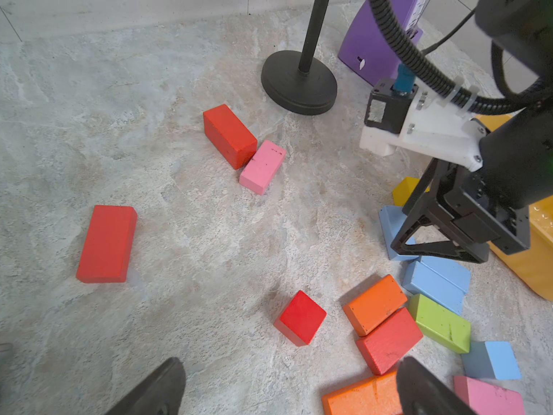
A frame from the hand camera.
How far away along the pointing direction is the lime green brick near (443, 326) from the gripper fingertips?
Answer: 10.2 cm
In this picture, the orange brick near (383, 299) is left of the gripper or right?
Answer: right
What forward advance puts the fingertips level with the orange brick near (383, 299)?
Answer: 11.1 cm
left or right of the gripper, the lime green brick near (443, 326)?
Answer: right
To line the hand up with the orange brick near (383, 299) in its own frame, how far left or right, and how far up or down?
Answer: 8.3 cm to the right, 7.2 cm down
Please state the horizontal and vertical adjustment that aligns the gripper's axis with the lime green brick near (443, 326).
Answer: 14.2 cm to the right, 9.5 cm down
